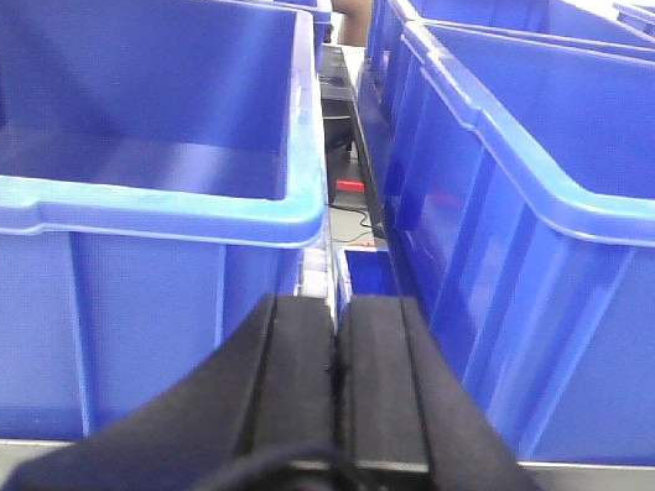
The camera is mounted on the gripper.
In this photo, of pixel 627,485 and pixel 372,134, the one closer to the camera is pixel 627,485.
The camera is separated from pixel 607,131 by 25in.
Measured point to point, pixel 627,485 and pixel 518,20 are 33in apart.
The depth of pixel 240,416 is 3in.
